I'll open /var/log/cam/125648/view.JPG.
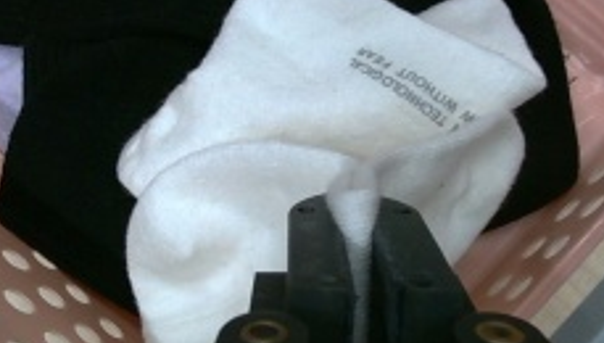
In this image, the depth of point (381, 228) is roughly 3.8 inches.
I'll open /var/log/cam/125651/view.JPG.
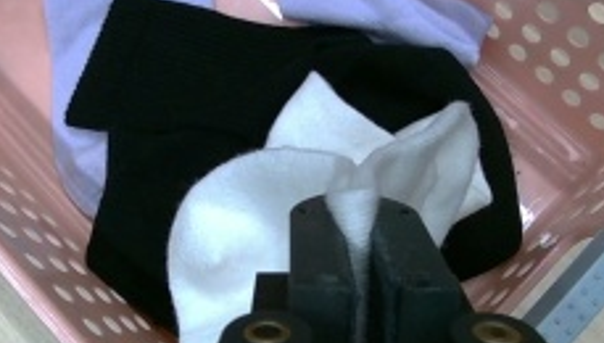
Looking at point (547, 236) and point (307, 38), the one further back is point (307, 38).
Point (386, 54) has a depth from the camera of 9.4 inches.
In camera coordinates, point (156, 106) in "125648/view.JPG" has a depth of 6.8 inches.
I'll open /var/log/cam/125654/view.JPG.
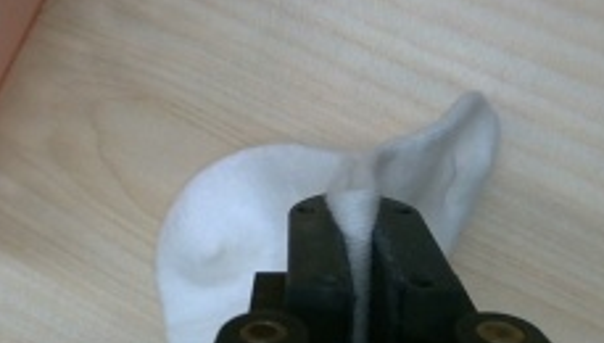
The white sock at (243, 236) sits 5.5 inches from the camera.
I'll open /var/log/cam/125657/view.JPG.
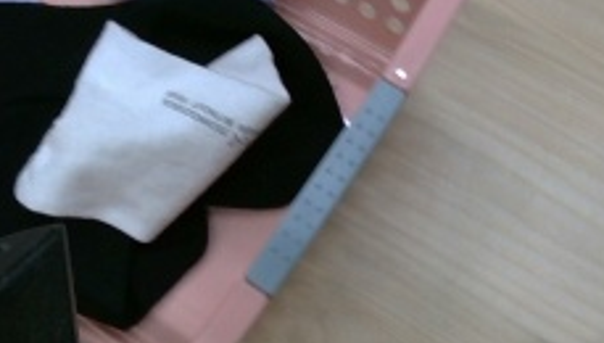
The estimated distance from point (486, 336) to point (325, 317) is 2.7 inches.
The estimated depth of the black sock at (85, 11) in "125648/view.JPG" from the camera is 7.4 inches.
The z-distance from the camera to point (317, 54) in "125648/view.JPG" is 5.8 inches.
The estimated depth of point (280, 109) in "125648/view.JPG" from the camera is 5.5 inches.
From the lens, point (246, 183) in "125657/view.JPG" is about 10.0 inches away.
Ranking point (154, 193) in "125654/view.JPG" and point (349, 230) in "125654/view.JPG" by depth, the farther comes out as point (154, 193) in "125654/view.JPG".
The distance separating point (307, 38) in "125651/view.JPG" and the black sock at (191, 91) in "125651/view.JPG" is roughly 2.3 inches.
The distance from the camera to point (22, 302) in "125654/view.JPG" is 6.4 inches.
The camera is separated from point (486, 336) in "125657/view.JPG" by 9.4 inches.
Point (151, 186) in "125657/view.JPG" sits 8.8 inches from the camera.
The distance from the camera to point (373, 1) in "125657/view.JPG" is 10.2 inches.
